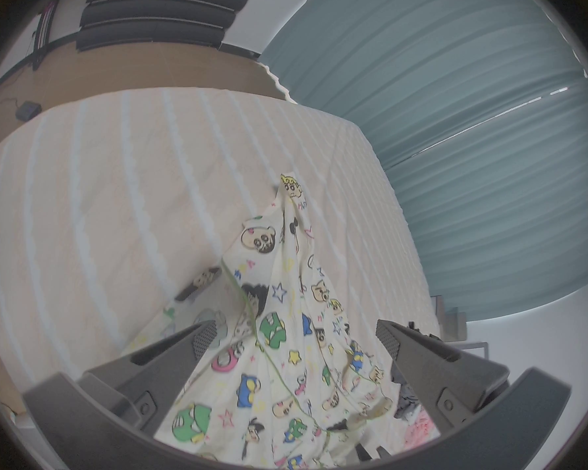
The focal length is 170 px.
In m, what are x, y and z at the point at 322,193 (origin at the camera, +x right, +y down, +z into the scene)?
(0.069, -0.100, 0.404)

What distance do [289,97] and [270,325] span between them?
1.787 meters

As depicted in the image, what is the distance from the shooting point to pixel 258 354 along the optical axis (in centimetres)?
17.6

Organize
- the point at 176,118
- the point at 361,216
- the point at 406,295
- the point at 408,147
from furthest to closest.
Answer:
the point at 408,147 > the point at 406,295 > the point at 361,216 > the point at 176,118

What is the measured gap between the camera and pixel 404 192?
1.126m

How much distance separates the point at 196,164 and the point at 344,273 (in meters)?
0.352

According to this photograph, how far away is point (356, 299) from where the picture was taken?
0.376 metres

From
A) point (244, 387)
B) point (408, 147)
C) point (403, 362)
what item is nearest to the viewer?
point (403, 362)

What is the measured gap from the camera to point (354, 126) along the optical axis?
0.835 m

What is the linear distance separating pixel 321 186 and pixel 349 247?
0.546 feet

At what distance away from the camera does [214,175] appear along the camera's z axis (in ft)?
0.786

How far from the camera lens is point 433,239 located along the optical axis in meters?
1.112

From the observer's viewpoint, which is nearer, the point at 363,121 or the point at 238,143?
the point at 238,143

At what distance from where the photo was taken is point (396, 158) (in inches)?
41.65

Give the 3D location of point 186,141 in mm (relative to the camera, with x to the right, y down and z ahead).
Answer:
(-169, -148, 221)

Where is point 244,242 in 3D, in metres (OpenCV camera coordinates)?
(-0.062, 0.009, 0.212)

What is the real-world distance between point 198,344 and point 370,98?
4.932ft

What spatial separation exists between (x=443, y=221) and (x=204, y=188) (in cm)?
147.3

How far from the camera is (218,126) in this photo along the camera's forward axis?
269 mm

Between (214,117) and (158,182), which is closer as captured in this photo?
(158,182)

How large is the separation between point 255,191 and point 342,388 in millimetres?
399

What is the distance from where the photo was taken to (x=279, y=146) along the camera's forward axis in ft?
1.177

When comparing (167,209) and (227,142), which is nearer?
(167,209)
